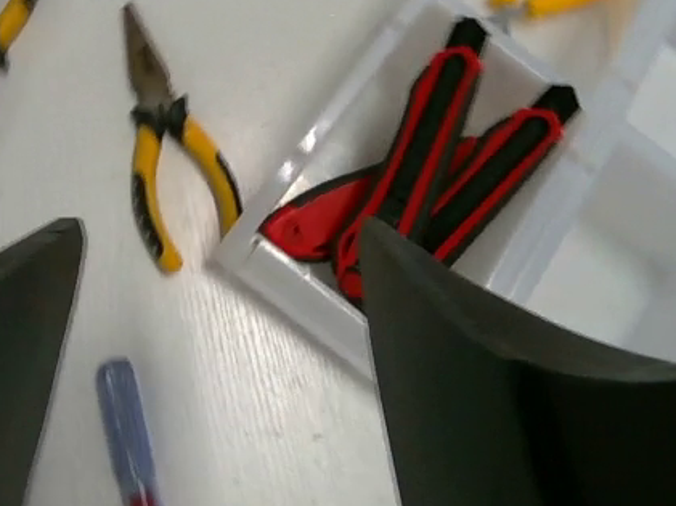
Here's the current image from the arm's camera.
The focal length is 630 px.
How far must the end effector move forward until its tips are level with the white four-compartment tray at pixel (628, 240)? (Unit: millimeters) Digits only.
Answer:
124
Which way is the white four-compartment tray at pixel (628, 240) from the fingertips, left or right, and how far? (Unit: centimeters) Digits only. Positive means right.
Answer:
23.8
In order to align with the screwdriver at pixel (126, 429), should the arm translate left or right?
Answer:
left
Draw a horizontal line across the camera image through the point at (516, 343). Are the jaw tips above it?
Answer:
yes
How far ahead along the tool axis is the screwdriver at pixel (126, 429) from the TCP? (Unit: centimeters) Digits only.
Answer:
1.4
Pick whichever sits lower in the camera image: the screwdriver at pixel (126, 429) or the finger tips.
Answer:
the screwdriver at pixel (126, 429)
